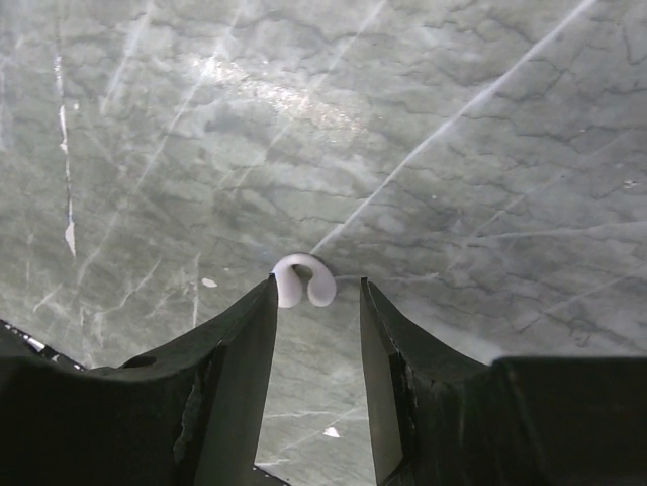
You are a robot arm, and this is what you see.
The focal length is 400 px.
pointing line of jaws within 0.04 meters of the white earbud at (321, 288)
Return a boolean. true
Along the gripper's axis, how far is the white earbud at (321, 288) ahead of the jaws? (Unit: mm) Estimated 11 millimeters.
